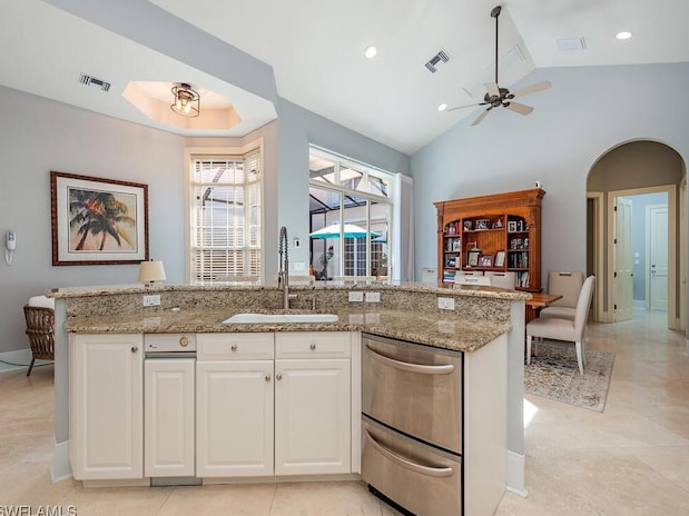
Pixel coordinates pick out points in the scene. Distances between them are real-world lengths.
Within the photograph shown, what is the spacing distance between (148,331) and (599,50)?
5.96m

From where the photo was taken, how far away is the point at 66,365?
188 centimetres

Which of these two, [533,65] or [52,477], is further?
[533,65]

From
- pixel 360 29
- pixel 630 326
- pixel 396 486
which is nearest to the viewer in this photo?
pixel 396 486

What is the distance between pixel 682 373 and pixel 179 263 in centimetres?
619

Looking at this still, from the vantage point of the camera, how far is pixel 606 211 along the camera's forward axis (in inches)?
249

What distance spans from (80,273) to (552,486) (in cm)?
499

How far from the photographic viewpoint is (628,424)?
8.23 feet

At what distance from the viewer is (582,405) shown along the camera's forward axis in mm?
2824

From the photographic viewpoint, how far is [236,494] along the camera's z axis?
1.79 m

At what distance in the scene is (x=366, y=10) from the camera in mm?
3450

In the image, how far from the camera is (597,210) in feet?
21.1

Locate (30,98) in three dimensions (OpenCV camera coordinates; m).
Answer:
(-3.41, -1.74, 3.81)

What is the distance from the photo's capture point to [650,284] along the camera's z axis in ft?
24.5

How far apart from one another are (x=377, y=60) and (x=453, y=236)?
311cm

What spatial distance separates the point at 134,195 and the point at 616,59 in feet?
21.9

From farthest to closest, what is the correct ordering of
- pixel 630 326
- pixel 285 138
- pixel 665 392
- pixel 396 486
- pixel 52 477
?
pixel 630 326 > pixel 285 138 > pixel 665 392 > pixel 52 477 > pixel 396 486

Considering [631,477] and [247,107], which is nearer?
[631,477]

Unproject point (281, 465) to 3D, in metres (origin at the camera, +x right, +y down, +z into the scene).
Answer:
(-0.33, 1.08, 1.79)

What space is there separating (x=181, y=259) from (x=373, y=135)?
12.3ft

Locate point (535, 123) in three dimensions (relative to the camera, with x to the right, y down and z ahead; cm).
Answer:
(299, -209, 540)

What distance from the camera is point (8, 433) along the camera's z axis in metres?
2.44

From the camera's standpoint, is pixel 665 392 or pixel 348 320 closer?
pixel 348 320
